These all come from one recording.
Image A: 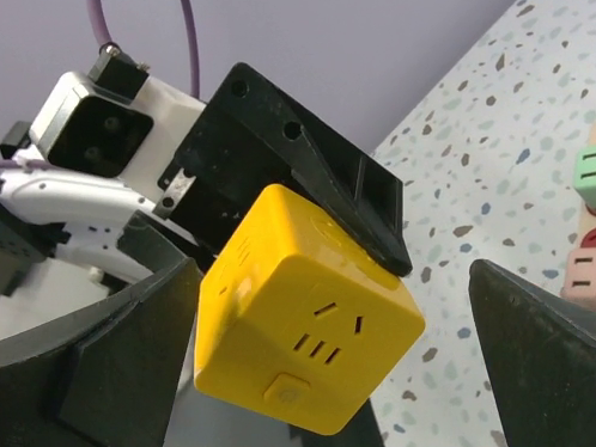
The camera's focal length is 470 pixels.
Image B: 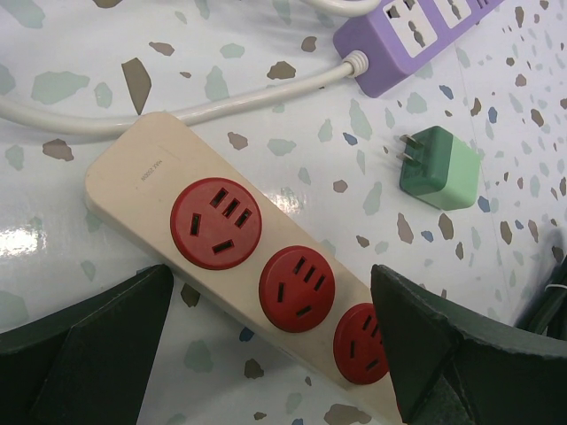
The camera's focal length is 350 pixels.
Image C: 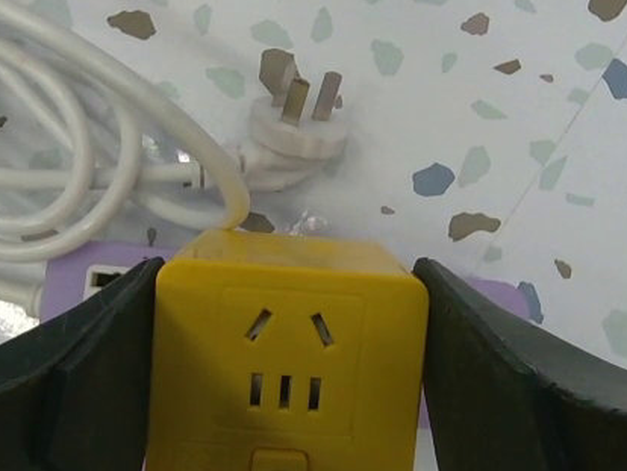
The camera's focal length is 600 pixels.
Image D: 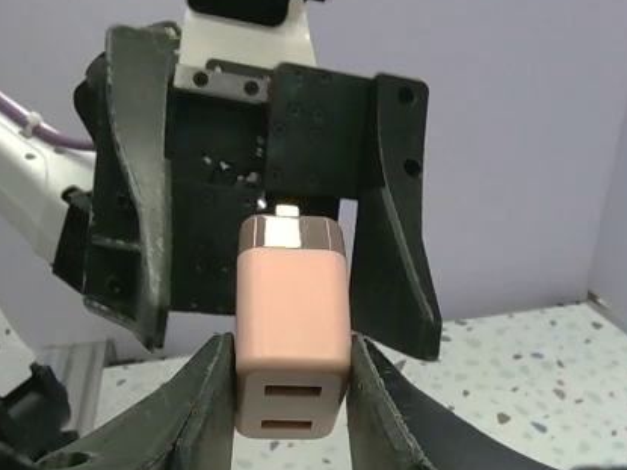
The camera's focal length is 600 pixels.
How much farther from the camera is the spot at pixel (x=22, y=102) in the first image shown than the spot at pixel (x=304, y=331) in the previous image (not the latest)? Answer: 57.5 centimetres
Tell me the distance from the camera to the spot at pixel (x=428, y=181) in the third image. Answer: 22.5 centimetres
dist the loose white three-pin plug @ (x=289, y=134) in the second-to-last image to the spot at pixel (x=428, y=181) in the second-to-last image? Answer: 6.1 centimetres
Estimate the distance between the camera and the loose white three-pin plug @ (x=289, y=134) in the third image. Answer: 19.4 centimetres
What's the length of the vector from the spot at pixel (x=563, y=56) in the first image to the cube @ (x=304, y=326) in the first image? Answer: 55.3 centimetres
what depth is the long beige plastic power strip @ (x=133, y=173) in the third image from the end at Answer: 12.4 centimetres
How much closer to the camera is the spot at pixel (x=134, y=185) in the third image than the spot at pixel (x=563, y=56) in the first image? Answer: 34.0 centimetres
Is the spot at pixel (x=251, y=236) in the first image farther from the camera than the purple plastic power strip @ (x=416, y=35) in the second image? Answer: No
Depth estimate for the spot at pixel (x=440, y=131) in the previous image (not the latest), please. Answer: 22.5 centimetres
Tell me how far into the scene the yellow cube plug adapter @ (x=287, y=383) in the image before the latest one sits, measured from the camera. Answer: 11.9 centimetres
